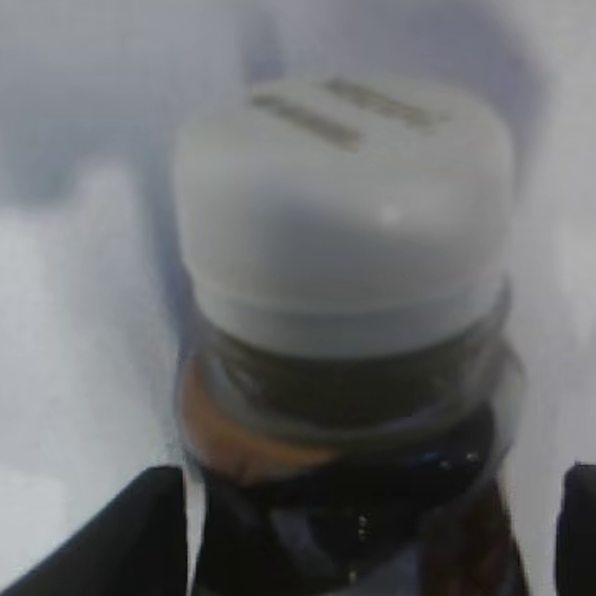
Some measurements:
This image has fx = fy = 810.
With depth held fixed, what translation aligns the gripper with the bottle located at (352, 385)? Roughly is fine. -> left by 0 centimeters, then up by 4 centimeters
